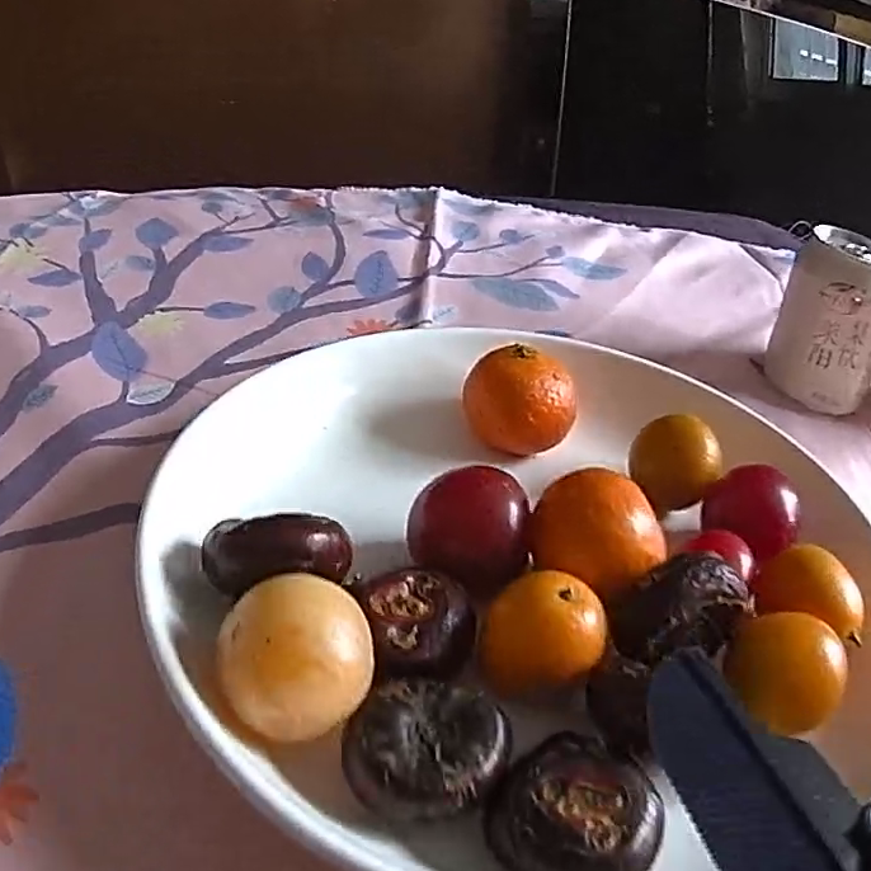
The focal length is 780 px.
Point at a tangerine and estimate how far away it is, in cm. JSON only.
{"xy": [521, 401], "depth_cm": 28.8}
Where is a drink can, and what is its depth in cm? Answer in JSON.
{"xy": [838, 319], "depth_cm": 33.2}
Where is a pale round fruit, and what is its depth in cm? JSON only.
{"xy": [295, 655], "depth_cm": 17.4}
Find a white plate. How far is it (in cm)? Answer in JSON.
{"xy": [305, 382], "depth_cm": 29.9}
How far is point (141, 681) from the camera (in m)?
0.22
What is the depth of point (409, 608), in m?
0.21
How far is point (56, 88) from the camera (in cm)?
98.7
